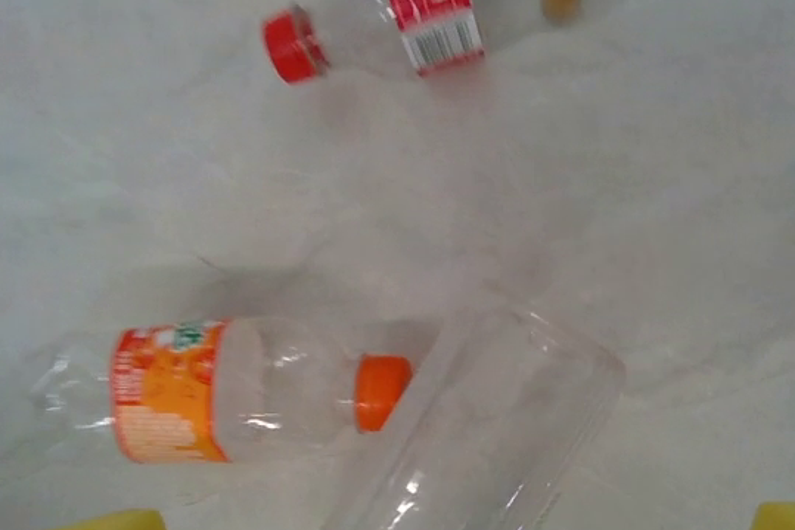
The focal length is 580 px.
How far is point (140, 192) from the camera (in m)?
0.31
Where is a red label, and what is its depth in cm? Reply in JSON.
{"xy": [441, 3], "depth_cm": 23.1}
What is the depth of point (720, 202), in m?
0.24
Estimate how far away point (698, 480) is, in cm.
21.9
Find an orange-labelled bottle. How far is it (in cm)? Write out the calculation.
Position in the image: (205, 390)
Edges: (33, 400), (408, 380)
Size in the image = sqrt((408 - 33)^2 + (400 - 380)^2) = 376 px
Real size: about 14.9 cm
Distance from the camera = focal length * real size / size in the image = 580 * 14.9 / 376 = 23.0 cm
